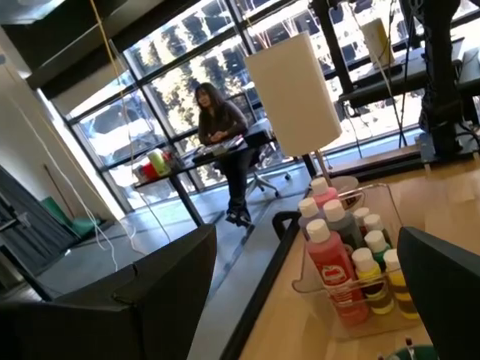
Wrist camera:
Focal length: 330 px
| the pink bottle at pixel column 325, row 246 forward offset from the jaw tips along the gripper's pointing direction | 28.4 cm |
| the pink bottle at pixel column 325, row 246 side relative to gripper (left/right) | right |
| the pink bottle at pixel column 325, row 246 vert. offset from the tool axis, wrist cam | 17.3 cm down |
